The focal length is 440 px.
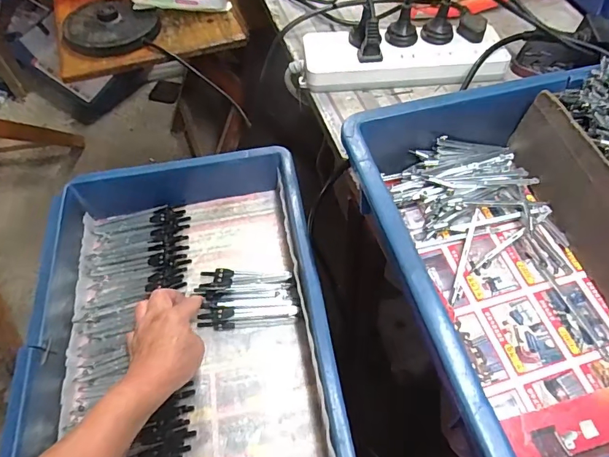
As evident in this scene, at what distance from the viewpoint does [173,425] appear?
431 mm

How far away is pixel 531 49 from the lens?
0.505 metres

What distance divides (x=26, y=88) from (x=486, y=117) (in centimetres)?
152.8

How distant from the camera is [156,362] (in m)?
0.394

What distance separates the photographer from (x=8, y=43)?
1.388m

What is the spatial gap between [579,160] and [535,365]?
0.524 feet

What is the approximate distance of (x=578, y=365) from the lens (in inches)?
11.71

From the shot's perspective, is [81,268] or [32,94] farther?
[32,94]

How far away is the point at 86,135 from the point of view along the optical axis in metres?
1.339

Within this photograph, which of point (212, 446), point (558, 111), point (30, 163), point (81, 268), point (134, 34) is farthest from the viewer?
point (30, 163)

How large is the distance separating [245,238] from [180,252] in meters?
0.082

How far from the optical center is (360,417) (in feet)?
1.727

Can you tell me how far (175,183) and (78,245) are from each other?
5.43 inches

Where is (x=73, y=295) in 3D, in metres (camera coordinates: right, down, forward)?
(-0.261, 0.077, 0.516)

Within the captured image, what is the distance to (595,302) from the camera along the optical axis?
323 millimetres

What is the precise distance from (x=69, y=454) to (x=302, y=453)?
0.207 m

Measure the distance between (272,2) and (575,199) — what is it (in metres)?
0.453

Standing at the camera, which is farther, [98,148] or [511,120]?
[98,148]

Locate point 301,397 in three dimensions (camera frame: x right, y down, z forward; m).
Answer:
(-0.003, 0.176, 0.457)

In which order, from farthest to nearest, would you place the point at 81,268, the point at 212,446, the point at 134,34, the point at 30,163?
1. the point at 30,163
2. the point at 134,34
3. the point at 81,268
4. the point at 212,446

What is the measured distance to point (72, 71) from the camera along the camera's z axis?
0.673 metres

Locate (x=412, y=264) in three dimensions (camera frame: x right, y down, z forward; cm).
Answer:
(6.9, 2.3, 27.3)

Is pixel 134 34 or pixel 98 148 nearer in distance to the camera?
pixel 134 34
